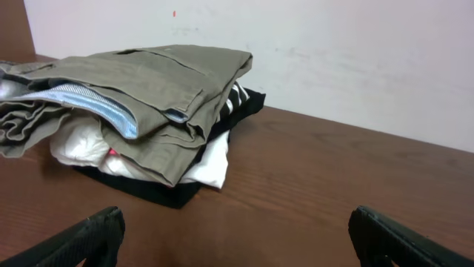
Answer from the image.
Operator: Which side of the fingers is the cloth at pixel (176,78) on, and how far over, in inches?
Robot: Looks like 2.8 inches left.
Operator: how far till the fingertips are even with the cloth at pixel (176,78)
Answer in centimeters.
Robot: I'd say 19.9 centimeters.
